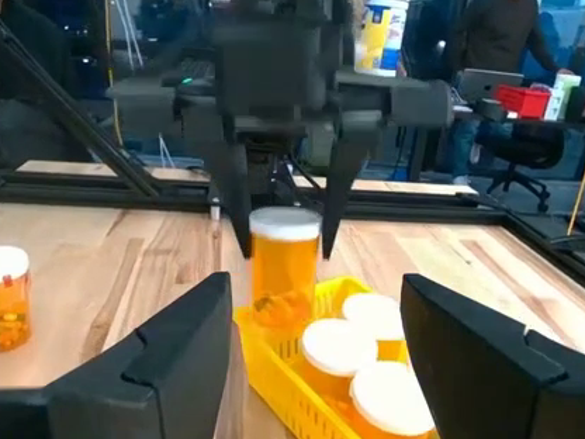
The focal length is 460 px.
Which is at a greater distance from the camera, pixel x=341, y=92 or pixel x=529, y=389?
pixel x=341, y=92
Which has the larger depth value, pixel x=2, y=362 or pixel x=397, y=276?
pixel x=397, y=276
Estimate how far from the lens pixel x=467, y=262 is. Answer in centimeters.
54.9
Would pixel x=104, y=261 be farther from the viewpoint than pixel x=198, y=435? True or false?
true
